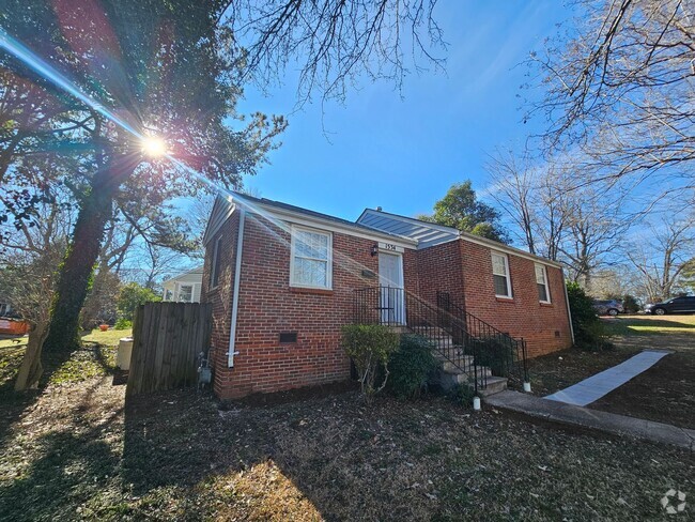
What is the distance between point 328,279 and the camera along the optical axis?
23.5 ft

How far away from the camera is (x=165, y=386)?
638 cm

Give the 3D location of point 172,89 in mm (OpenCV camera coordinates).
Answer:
(-3555, -3490, 6207)

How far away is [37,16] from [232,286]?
516 centimetres

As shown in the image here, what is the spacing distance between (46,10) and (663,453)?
10.5m

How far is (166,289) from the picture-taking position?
23.0 metres

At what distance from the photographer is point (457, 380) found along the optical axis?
591 centimetres

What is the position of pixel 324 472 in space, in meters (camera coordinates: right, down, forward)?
(-0.25, 2.26, 3.27)

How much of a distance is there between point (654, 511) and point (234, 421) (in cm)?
483

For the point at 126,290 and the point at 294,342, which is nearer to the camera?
the point at 294,342

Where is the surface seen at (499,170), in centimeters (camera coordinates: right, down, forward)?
(1012, -600, 2027)

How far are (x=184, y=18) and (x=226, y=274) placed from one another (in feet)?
14.6

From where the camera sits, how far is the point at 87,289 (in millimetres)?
9953

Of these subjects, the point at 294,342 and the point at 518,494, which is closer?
the point at 518,494

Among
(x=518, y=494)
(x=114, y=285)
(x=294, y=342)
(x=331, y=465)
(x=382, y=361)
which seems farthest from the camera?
(x=114, y=285)

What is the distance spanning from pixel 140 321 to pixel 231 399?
2.57 m

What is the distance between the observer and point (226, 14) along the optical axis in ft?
9.69

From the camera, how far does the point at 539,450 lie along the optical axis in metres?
3.76

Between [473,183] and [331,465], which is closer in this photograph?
[331,465]

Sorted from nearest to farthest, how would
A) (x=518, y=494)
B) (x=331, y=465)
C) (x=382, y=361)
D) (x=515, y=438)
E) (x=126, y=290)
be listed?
(x=518, y=494)
(x=331, y=465)
(x=515, y=438)
(x=382, y=361)
(x=126, y=290)

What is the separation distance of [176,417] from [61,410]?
2197 millimetres

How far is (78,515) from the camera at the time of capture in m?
2.60

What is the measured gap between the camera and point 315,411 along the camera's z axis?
5.11 m
